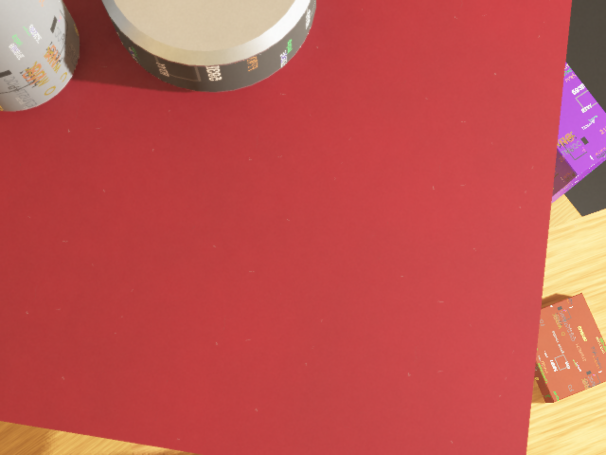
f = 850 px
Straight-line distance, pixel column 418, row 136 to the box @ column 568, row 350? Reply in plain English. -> I'd say 54.0 cm.
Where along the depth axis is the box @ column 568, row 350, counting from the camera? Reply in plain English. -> That's 81.4 cm.
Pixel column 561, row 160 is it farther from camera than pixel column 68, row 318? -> Yes.
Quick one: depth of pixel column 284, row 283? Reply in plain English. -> 32.8 cm.
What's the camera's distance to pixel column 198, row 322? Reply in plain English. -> The depth is 32.4 cm.
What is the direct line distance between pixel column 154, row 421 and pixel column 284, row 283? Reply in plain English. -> Best guess: 7.1 cm.
